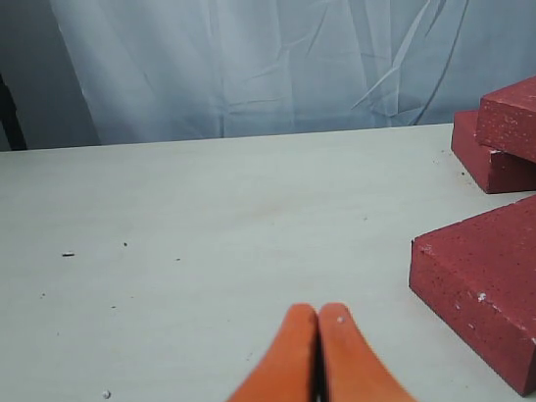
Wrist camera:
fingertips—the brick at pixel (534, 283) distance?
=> 245 millimetres, roughly.
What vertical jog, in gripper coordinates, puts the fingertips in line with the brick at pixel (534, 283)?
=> The gripper should go 83 millimetres down.
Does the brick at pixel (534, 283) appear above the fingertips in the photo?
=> Yes.
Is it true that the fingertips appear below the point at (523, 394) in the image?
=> No.
